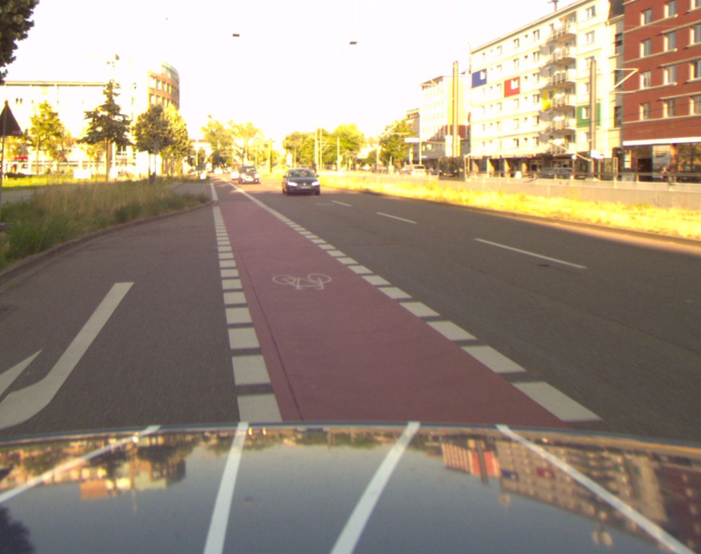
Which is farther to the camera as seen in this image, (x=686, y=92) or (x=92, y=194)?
(x=686, y=92)

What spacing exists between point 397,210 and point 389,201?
140 inches

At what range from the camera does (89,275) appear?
7.44 metres

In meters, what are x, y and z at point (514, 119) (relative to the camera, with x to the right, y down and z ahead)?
(22.42, -22.64, 75.01)

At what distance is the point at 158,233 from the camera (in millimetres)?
12097

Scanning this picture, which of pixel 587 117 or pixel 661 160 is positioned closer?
pixel 661 160

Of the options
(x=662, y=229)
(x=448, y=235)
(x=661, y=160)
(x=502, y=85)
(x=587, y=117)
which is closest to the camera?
(x=448, y=235)

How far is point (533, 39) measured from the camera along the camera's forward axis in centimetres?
6856

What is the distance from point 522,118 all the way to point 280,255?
2815 inches

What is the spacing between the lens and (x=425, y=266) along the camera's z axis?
868 cm

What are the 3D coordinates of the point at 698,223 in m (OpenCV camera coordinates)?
(8.19, -1.52, 14.41)

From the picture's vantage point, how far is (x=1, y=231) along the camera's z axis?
961 centimetres

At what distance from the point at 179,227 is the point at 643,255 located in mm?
10211

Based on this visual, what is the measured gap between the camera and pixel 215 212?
1740cm

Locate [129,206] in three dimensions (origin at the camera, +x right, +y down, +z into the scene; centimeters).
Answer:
(-661, -199, 1398)

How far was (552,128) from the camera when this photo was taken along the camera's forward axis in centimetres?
6753

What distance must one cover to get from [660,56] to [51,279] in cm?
5958

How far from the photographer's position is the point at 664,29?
50.8m

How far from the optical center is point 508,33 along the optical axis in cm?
7330

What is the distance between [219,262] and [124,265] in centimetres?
165

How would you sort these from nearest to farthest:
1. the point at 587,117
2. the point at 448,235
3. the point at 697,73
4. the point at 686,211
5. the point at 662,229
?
the point at 448,235, the point at 662,229, the point at 686,211, the point at 697,73, the point at 587,117

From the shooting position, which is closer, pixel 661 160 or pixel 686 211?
pixel 686 211

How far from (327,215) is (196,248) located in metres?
7.05
